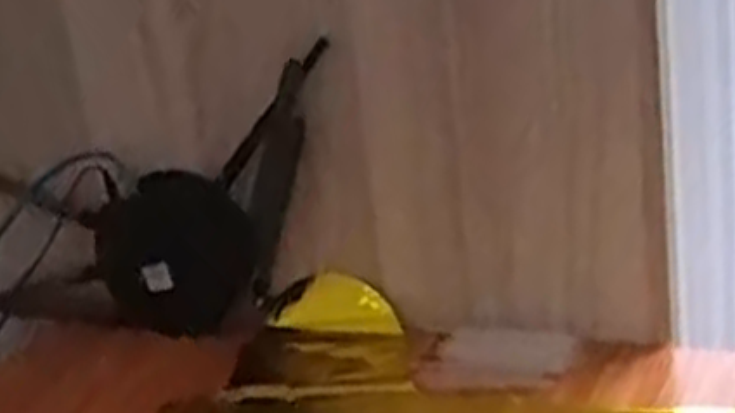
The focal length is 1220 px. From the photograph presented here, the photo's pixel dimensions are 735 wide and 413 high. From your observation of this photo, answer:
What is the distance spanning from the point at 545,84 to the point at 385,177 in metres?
0.13

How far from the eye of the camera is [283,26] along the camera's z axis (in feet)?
2.59

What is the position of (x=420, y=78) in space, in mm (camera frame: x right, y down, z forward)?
(34, -82, 780)

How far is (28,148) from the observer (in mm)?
901

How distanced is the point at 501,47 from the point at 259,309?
255mm

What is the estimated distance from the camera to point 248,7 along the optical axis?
0.80m

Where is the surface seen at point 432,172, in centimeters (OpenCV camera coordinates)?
(4.3, -2.3, 81.1)

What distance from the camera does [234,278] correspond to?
33.72 inches

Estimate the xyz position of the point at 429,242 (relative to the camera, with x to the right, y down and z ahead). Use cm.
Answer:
(4.2, 2.4, 83.1)

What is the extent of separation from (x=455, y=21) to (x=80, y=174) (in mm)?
289

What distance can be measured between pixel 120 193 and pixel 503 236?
0.27 metres

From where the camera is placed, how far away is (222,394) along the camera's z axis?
0.76 meters

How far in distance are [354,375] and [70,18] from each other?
31.4cm

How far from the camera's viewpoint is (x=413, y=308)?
853 millimetres

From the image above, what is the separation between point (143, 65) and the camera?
0.84 metres

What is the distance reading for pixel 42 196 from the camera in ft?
2.84

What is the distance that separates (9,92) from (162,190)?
13.9 centimetres

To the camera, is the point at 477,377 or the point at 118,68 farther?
the point at 118,68

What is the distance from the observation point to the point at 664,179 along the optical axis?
796 millimetres

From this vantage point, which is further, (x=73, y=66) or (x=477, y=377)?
(x=73, y=66)
